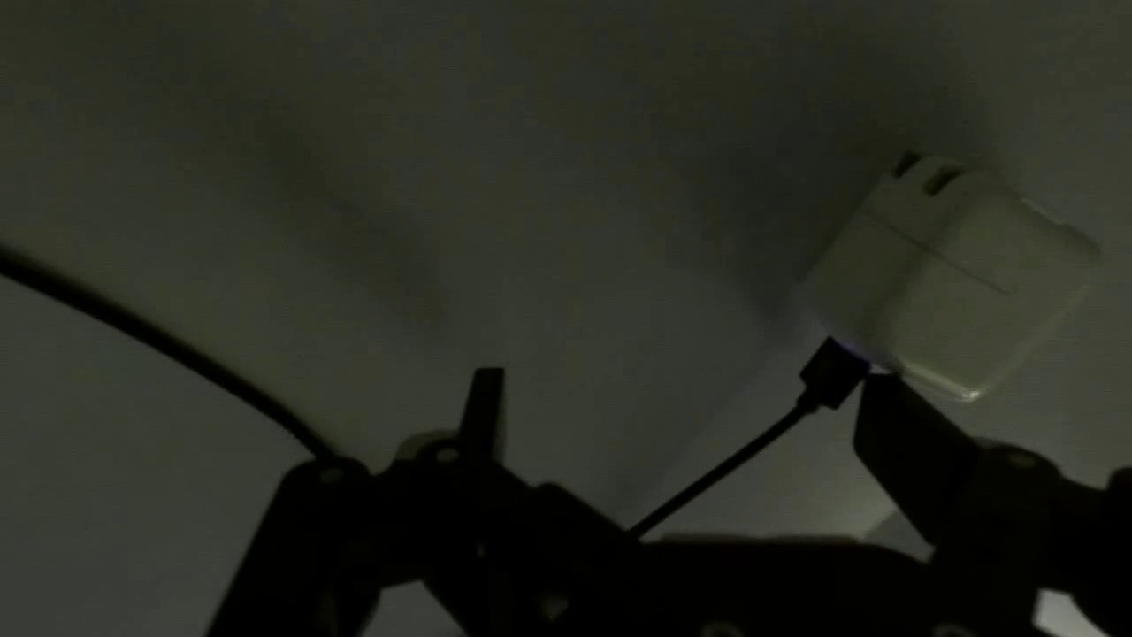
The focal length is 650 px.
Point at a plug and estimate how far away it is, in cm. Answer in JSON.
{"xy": [963, 283], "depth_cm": 13.7}
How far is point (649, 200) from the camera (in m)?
0.156
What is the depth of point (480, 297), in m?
0.163
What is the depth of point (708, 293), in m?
0.170
